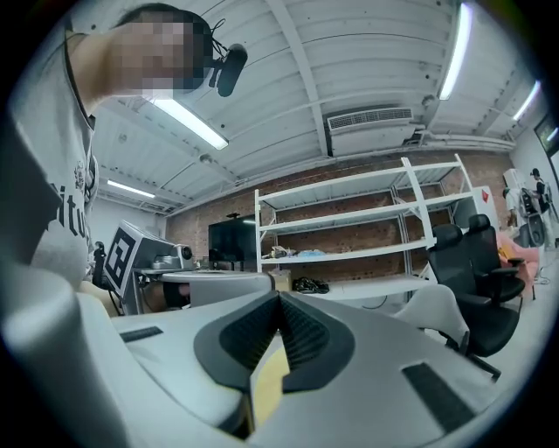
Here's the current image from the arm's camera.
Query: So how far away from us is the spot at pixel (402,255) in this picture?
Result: 5.0 ft
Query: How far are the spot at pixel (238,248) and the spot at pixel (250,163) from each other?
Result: 5.6 ft
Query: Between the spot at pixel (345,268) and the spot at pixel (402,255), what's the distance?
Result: 3.0 ft
